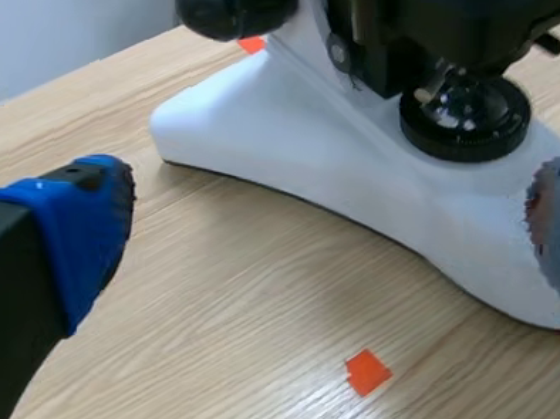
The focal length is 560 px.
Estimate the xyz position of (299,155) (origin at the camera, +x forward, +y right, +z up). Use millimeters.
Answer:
(320, 11, 31)

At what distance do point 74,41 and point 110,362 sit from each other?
1.223 meters

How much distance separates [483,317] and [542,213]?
194 millimetres

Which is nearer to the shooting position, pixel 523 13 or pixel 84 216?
pixel 84 216

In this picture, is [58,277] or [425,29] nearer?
[58,277]

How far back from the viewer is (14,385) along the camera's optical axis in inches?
3.46

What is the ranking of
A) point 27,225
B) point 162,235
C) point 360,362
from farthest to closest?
point 162,235, point 360,362, point 27,225

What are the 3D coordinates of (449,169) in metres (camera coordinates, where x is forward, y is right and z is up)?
(0.268, 0.082, 0.019)

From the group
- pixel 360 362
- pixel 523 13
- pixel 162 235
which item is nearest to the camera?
pixel 523 13

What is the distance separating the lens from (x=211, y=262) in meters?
0.342

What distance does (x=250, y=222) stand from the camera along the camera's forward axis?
0.359 meters

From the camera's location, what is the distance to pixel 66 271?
0.316 feet

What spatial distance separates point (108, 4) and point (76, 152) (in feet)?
3.507

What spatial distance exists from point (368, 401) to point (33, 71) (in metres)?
1.293

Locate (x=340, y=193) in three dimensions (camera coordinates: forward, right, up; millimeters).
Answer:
(316, 34, 9)

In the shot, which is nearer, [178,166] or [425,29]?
[425,29]

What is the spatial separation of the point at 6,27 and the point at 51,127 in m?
0.941

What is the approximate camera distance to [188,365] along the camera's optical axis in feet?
0.980

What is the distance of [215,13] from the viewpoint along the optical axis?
0.294 m

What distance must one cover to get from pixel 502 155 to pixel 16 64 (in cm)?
128.8

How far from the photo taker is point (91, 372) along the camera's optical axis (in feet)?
0.996

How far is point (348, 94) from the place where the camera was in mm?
312

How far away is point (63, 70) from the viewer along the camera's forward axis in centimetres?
136.3
